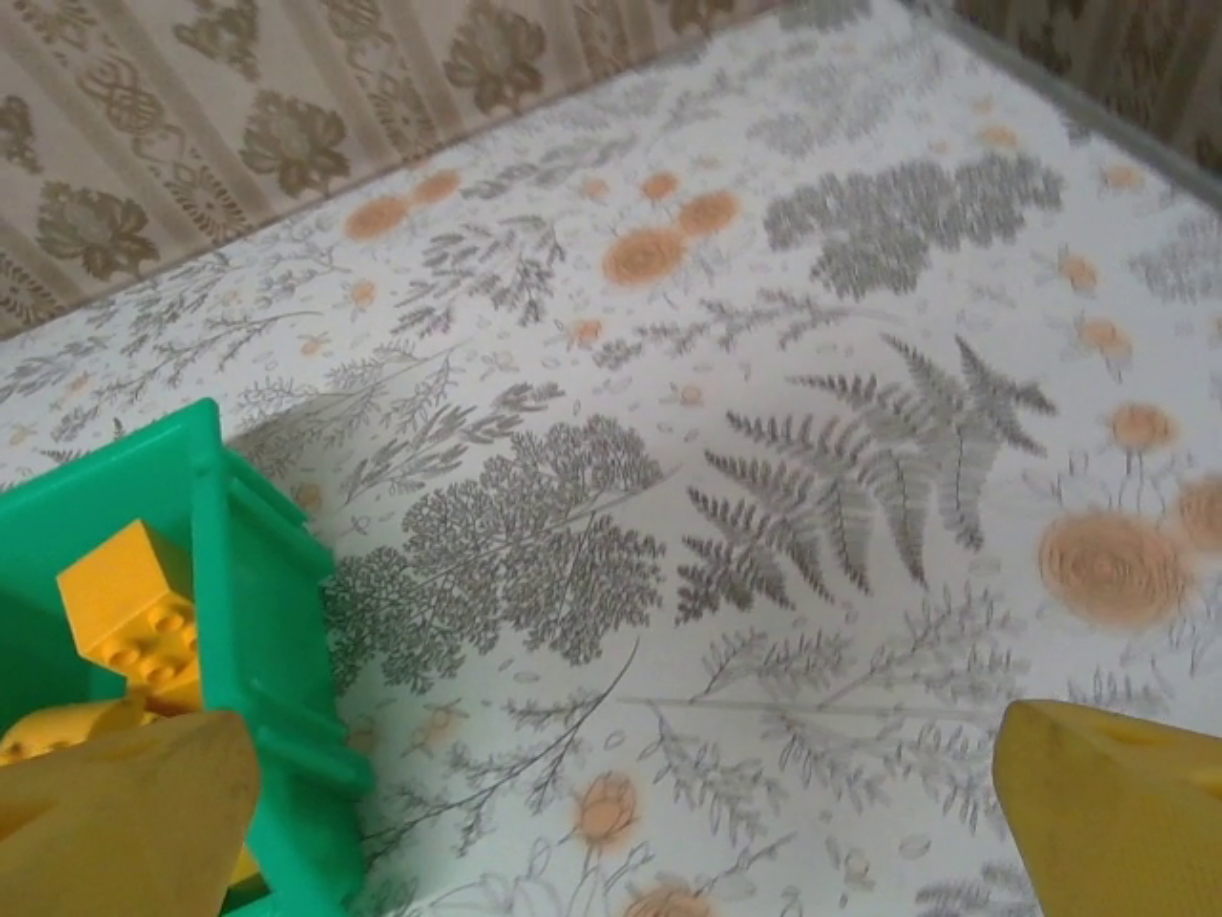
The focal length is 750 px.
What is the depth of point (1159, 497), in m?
0.241
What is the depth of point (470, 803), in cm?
23.9
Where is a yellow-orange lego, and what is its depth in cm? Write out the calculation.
Pixel: (125, 593)
Endpoints: (120, 533), (135, 687)
Span in the image = sqrt((135 - 120)^2 + (687 - 533)^2) = 155 px
Real span: about 5.2 cm
Depth = focal length * real span / span in the image = 750 * 5.2 / 155 = 25.2 cm
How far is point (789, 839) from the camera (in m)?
0.212
